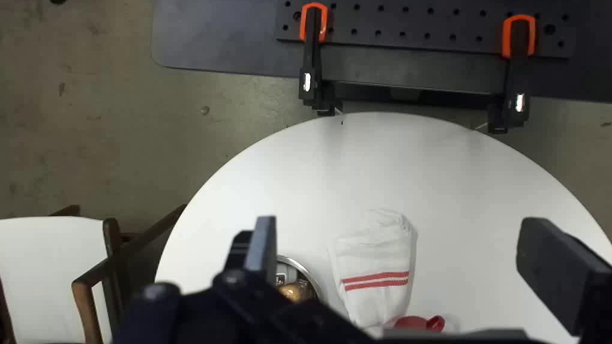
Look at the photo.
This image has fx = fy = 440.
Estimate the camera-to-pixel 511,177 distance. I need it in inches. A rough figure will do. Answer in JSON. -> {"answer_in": 25}
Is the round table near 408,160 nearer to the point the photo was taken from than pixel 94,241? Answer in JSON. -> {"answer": true}
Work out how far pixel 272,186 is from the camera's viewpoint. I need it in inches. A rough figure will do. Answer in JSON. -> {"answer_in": 29}
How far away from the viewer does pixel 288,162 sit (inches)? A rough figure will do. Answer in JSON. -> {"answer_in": 29}
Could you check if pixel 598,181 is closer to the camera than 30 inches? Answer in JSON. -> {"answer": false}
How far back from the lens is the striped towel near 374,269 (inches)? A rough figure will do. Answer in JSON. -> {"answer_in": 26}
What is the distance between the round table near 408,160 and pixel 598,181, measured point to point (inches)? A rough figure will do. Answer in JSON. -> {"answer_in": 41}
